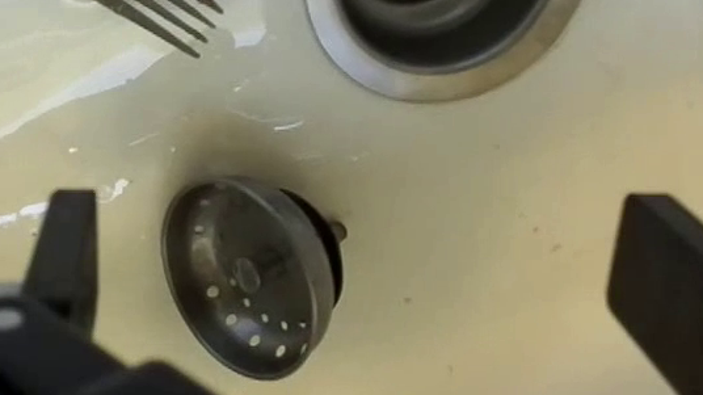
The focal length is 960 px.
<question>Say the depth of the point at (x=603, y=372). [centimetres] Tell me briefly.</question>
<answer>From the viewpoint of this photo, the point at (x=603, y=372) is 48.1 cm away.</answer>
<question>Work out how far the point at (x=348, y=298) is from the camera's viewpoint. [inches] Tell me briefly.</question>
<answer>The estimated depth of the point at (x=348, y=298) from the camera is 16.9 in.</answer>
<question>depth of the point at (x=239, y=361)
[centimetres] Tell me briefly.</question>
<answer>In camera coordinates, the point at (x=239, y=361) has a depth of 38.6 cm.</answer>
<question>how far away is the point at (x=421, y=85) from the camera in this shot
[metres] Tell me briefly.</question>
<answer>The range from the camera to the point at (x=421, y=85) is 0.390 m.</answer>
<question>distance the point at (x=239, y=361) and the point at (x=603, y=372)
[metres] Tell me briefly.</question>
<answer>The estimated distance from the point at (x=603, y=372) to the point at (x=239, y=361) is 0.185 m.</answer>
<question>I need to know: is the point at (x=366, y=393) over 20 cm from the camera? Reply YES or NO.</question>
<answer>YES</answer>
